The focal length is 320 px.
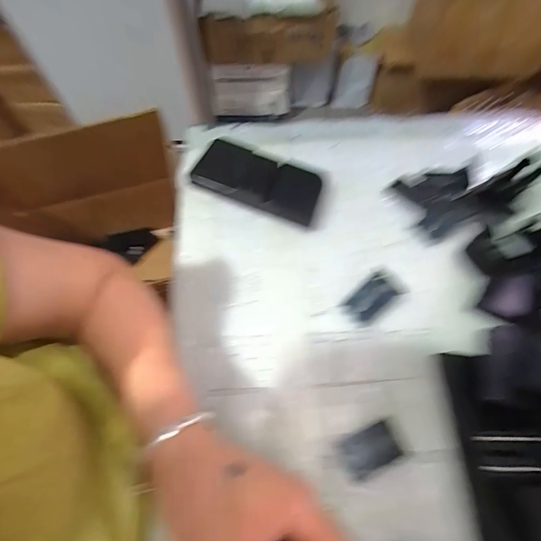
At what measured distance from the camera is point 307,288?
1.165 ft

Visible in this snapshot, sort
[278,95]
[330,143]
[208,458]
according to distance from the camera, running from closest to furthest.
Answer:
1. [208,458]
2. [330,143]
3. [278,95]

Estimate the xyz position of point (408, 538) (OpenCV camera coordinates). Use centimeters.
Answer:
(11.1, 21.6, 25.6)

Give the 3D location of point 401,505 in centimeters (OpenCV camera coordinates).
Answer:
(11.0, 19.7, 26.8)

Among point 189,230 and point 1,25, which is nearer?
point 189,230

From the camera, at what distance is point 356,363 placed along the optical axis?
0.316 meters

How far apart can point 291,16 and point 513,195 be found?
1.019m

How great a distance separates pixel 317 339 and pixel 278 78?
4.420 feet

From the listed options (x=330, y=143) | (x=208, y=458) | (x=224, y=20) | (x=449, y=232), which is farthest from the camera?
(x=224, y=20)

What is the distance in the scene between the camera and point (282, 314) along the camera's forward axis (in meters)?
0.340

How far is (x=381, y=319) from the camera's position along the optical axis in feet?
1.088

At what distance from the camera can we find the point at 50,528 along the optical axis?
6.88 inches

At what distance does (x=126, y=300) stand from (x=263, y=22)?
114.2 centimetres

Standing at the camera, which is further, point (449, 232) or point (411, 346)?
point (449, 232)

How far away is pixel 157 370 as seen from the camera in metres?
0.222

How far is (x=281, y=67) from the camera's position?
129.3 centimetres

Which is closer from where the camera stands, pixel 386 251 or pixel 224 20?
pixel 386 251

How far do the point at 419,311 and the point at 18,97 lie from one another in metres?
1.649

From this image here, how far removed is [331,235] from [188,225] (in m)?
0.172

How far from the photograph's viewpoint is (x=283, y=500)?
0.537ft

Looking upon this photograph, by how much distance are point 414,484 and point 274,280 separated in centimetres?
22.5

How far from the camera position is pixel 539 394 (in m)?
0.267

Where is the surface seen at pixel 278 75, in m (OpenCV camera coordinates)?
(0.035, -0.813, 1.333)
